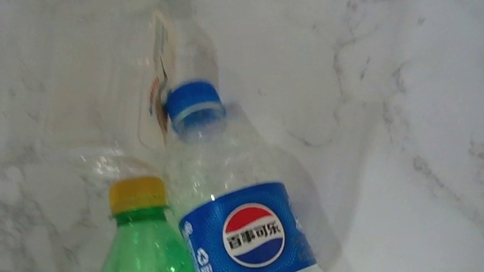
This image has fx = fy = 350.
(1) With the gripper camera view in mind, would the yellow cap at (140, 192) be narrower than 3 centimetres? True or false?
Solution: True.
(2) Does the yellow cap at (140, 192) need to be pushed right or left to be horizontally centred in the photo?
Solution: Right.
